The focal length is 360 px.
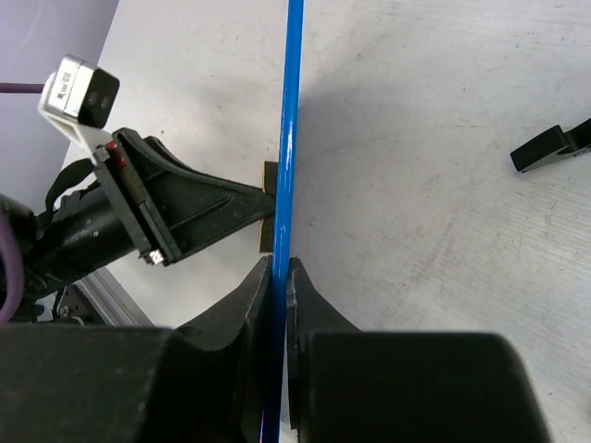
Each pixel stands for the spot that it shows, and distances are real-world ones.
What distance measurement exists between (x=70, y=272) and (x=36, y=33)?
0.508 m

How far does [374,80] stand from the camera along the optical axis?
0.303 m

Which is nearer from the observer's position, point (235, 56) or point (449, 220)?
point (449, 220)

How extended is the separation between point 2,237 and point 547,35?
1.227ft

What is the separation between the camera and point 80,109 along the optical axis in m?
0.249

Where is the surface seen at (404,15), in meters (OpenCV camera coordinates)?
(0.089, -0.175, 0.295)

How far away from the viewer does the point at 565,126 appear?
8.81 inches

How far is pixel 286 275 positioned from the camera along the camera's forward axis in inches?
4.83

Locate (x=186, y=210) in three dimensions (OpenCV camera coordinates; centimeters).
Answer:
(-7.7, -1.1, 25.7)

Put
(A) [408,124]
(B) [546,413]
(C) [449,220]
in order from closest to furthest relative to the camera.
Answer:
(B) [546,413], (C) [449,220], (A) [408,124]

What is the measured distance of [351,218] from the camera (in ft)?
0.986

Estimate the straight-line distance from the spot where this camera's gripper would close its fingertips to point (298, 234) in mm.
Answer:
179

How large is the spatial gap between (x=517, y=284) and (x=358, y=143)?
15.9 centimetres

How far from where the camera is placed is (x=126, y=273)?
18.86 inches

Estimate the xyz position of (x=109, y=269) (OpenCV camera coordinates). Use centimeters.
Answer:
(-26.2, 5.9, 50.6)

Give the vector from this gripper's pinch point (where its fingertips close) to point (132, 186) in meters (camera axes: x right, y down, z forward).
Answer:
(-0.106, -0.044, 0.098)

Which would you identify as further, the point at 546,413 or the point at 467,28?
the point at 467,28

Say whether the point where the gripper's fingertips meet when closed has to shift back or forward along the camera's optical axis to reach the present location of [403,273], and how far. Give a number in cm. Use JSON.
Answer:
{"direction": "forward", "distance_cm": 12.1}

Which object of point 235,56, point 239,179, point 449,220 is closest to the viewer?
point 449,220

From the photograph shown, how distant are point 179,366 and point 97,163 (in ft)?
0.791

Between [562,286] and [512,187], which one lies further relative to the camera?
[512,187]

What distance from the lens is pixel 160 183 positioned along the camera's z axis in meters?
0.253

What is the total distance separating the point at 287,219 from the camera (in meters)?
0.125

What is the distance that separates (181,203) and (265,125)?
5.92 inches

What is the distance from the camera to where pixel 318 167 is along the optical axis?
12.81 inches

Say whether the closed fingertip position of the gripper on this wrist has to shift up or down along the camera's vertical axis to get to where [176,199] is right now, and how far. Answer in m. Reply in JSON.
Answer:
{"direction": "up", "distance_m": 0.036}

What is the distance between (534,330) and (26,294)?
354mm
